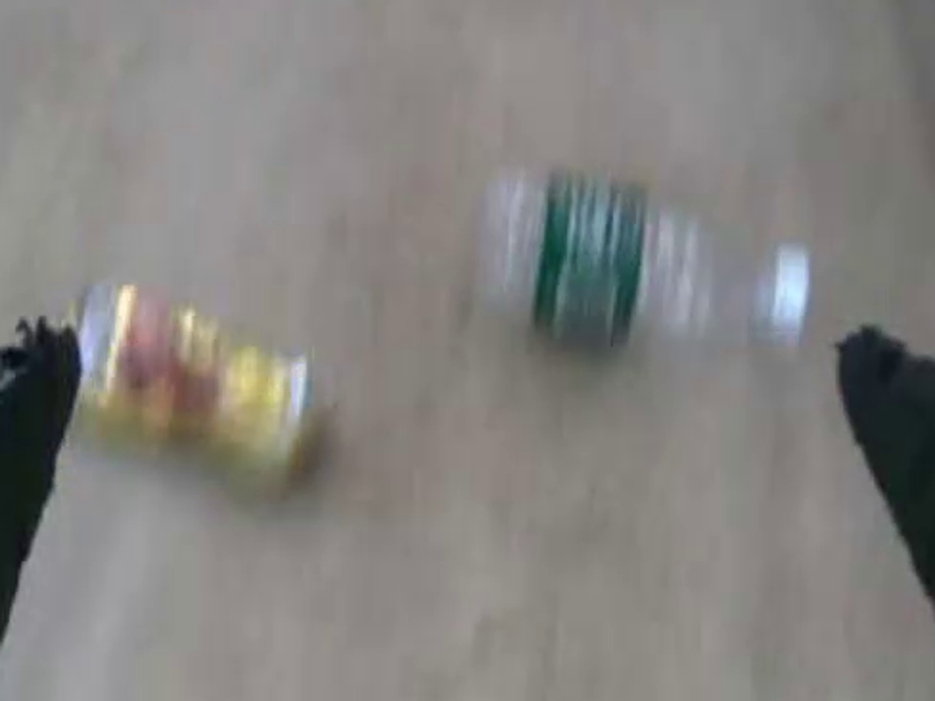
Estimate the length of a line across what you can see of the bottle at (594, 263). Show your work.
True span ~ 17.8 cm
Edges: (480, 242), (807, 303)
Span in the image = sqrt((807 - 480)**2 + (303 - 242)**2) = 333 px
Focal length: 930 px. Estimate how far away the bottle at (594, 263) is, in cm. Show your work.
Depth = focal length * true span / span in the image = 930 * 17.8 / 333 = 49.7 cm
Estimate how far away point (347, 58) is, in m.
0.708
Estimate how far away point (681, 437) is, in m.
0.491
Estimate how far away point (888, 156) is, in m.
0.578
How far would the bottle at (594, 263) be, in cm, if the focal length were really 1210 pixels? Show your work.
Depth = focal length * true span / span in the image = 1210 * 17.8 / 333 = 64.7 cm
